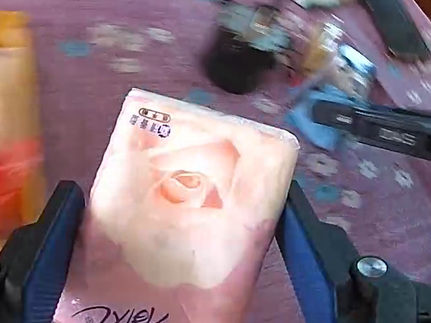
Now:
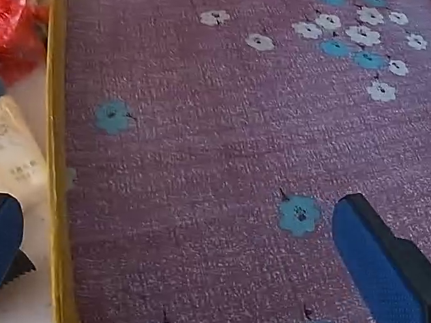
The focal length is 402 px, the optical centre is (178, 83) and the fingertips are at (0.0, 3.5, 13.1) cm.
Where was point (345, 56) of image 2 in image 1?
[305, 188]
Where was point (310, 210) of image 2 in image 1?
out of view
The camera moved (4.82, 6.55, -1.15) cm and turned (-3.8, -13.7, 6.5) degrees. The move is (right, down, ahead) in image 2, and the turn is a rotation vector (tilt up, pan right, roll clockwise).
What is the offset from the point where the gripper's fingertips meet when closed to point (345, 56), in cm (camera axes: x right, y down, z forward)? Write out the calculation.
In image 1: (305, 188)
Lens distortion: too large to triangulate
Estimated depth ~ 26.7 cm
Right of the camera ~ 11.8 cm
Down from the camera ~ -1.9 cm
Offset = (right, down, depth) - fingertips = (11.8, -1.9, 26.7) - (0.0, 3.5, 13.1) = (11.8, -5.4, 13.6) cm
Would closing now pinch that exact spot? no
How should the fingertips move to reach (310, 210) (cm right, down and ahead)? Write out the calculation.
In image 1: out of view, so can't triangulate
Estimated depth ~ 18.9 cm
Right of the camera ~ 6.7 cm
Down from the camera ~ 6.4 cm
Offset = (right, down, depth) - fingertips = (6.7, 6.4, 18.9) - (0.0, 3.5, 13.1) = (6.7, 2.9, 5.8) cm
Would closing now pinch that exact spot? no
